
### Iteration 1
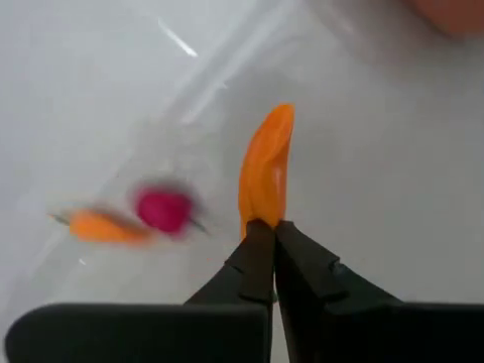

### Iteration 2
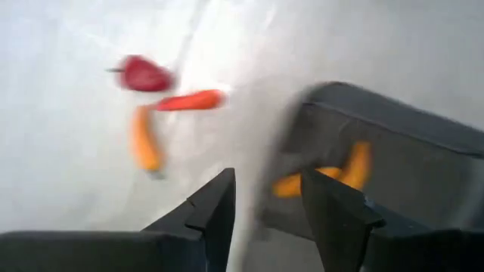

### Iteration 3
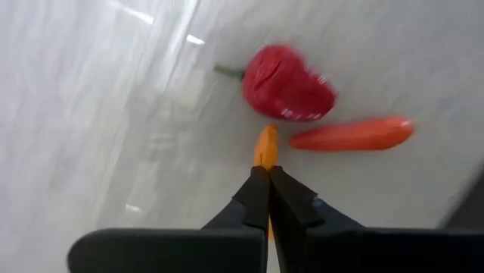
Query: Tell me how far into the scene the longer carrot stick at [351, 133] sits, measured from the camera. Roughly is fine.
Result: about 4 inches
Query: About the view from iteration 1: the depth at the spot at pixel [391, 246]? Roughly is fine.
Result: about 8 inches
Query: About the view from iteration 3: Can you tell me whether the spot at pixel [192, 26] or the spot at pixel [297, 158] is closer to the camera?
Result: the spot at pixel [192, 26]
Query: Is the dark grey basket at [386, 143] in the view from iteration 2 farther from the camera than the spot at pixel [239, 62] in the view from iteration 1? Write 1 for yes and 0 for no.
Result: 1
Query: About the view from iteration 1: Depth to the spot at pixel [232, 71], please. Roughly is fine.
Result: about 7 inches
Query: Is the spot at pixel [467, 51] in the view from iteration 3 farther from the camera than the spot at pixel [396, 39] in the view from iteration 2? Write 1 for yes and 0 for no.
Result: 0
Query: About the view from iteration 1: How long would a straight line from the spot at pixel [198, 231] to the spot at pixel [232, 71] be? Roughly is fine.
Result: about 4 inches
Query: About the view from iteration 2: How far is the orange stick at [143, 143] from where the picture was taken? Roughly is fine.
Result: about 8 inches
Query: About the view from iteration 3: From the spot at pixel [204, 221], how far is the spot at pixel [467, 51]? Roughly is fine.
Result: about 6 inches
